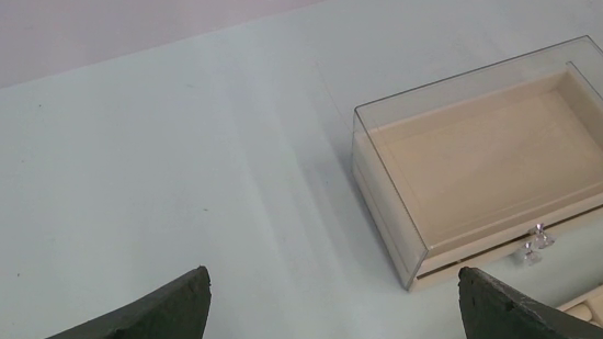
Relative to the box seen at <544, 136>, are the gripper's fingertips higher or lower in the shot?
In the shot, the gripper's fingertips appear lower than the box seen at <544, 136>.
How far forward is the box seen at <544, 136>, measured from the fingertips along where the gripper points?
24.7 cm more.
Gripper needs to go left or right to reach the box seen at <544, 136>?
The box seen at <544, 136>? right.
